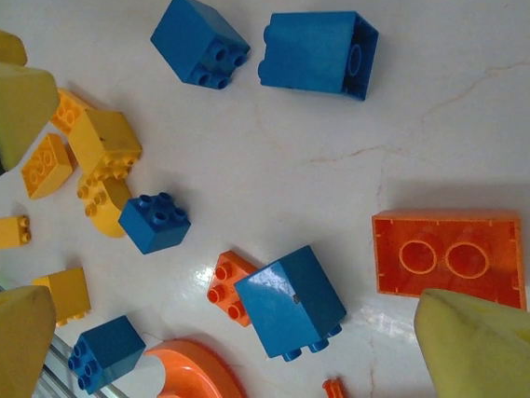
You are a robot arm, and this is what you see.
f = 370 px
* **true distance the orange brick @ <458, 251> to the yellow brick @ <9, 232> (inches):** 15.5
* **required jaw opening for the bigger blue lego @ <294, 308> (inches):** 1.7
